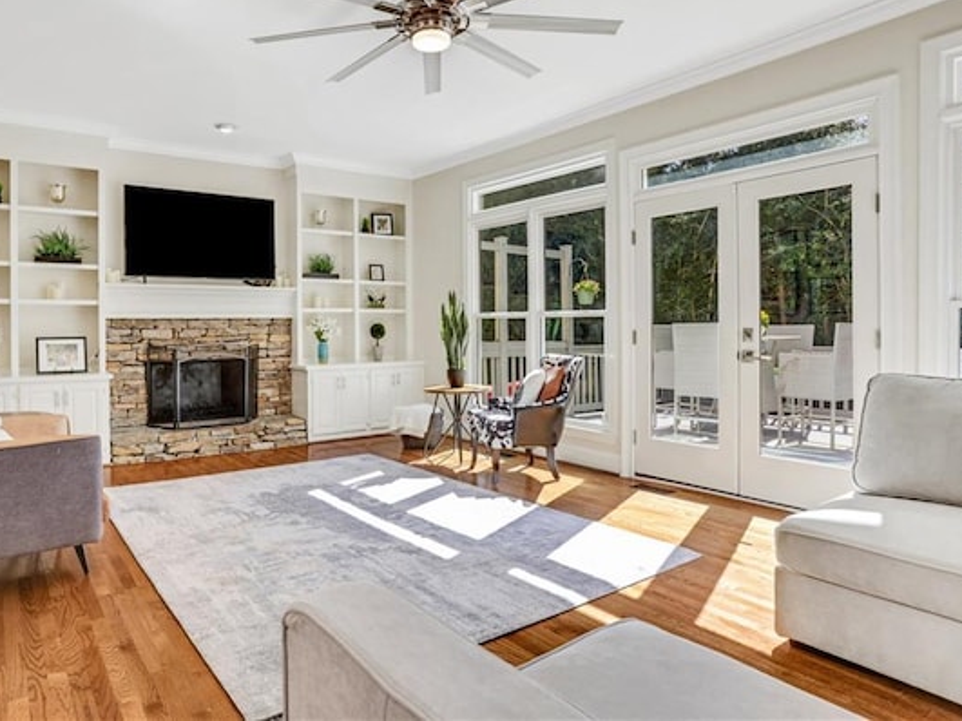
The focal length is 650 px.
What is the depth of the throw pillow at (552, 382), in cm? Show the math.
Opposite edges: (558, 365), (547, 402)
Real size ~ 27.8 cm
Apparent size = sqrt((558 - 547)**2 + (402 - 365)**2) = 39 px
Depth = focal length * real size / apparent size = 650 * 27.8 / 39 = 463.3 cm
